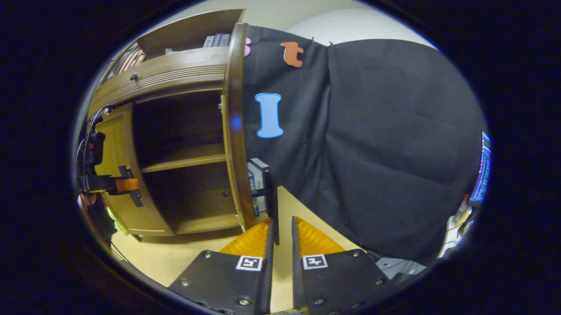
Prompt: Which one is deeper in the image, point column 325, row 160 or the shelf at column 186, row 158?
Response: point column 325, row 160

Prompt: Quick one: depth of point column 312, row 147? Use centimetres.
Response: 106.3

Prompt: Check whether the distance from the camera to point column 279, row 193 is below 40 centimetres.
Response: No

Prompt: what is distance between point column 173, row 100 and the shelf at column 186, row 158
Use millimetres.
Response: 229

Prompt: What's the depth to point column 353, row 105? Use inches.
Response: 32.9

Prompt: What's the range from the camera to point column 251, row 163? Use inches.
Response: 28.1

